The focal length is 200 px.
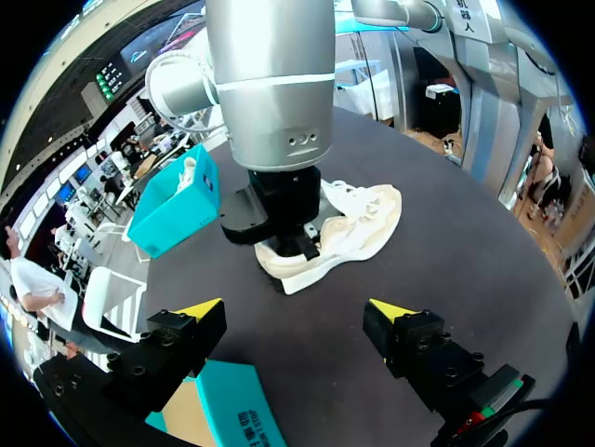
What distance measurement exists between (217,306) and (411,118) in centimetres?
232.4

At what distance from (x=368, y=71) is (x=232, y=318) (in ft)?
7.246

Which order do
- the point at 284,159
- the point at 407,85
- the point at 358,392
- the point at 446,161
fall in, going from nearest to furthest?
the point at 284,159
the point at 358,392
the point at 446,161
the point at 407,85

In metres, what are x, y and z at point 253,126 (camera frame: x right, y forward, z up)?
(-0.029, 0.122, 0.071)

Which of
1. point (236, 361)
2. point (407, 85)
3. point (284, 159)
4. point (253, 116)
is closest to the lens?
point (253, 116)

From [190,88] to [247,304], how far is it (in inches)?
13.96

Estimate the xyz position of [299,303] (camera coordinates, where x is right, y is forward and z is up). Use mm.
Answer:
(7, 324, -130)

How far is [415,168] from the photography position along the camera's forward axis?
0.428 meters

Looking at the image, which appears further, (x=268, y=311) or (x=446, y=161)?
(x=446, y=161)

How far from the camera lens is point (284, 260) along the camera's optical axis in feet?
0.921

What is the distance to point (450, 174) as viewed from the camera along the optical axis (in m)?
0.377

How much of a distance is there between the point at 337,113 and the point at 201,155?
1.997 feet

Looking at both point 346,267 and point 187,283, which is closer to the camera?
point 346,267

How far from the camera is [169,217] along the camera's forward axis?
0.474 meters

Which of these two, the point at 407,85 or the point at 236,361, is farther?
the point at 407,85

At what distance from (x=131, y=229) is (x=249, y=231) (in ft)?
1.816

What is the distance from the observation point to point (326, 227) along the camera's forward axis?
0.881 feet

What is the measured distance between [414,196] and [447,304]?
0.245 metres

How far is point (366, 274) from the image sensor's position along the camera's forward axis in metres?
0.317

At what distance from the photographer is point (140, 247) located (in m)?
0.488

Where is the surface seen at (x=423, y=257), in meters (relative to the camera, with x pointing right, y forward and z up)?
(0.228, 0.295, -0.052)

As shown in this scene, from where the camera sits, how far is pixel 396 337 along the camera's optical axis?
66mm

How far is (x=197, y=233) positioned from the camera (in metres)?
0.541
